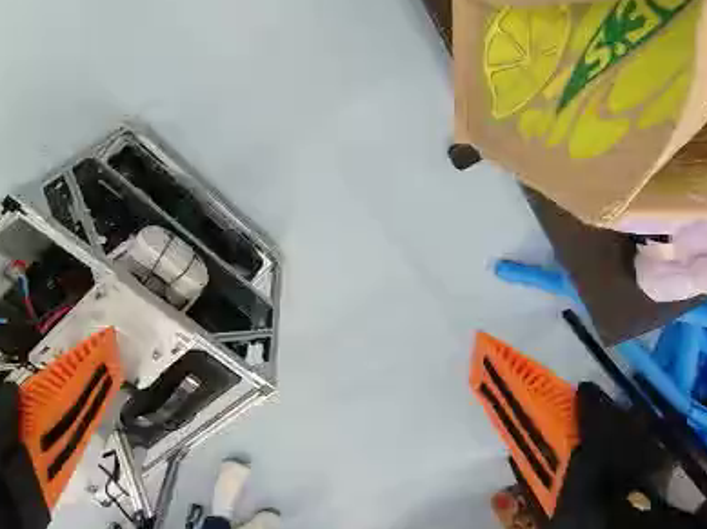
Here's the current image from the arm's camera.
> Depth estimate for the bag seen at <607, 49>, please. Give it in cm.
31.6
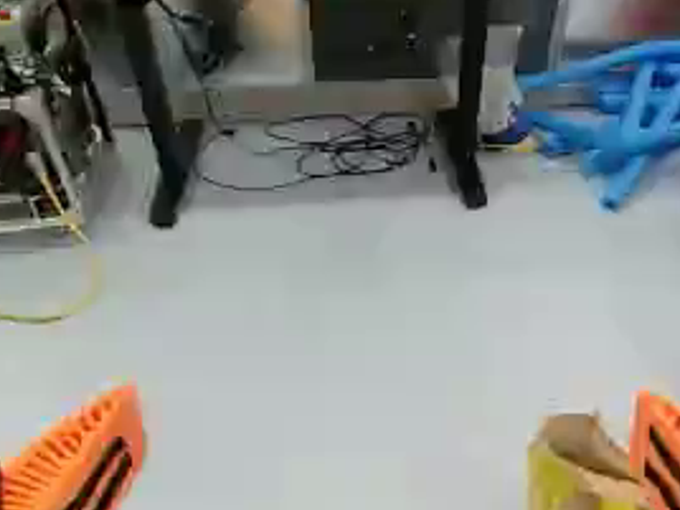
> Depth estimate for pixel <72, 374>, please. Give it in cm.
131.7
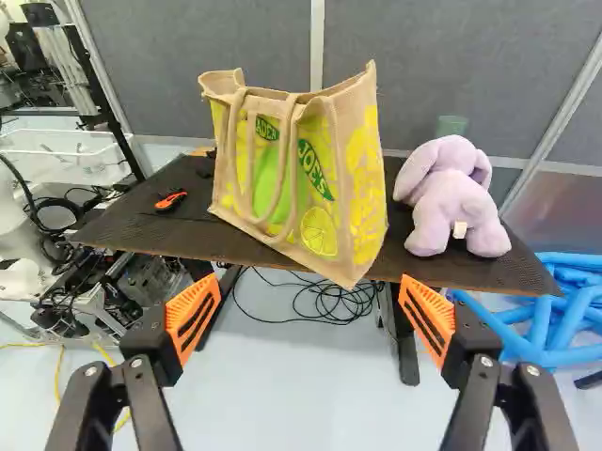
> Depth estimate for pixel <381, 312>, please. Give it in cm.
107.9
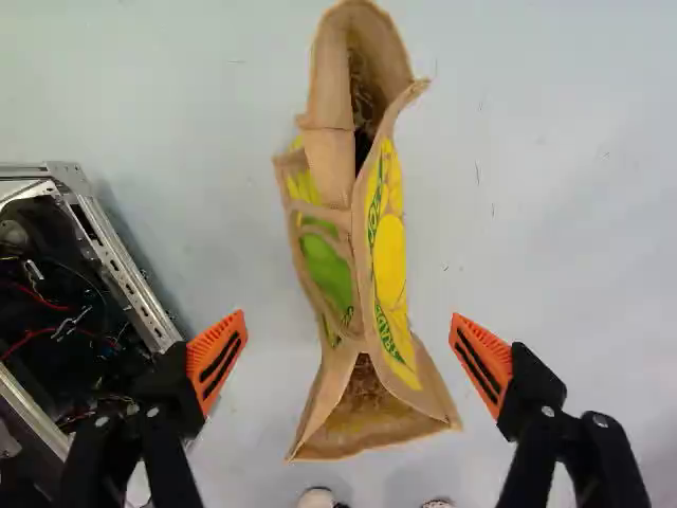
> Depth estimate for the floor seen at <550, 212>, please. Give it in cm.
53.6
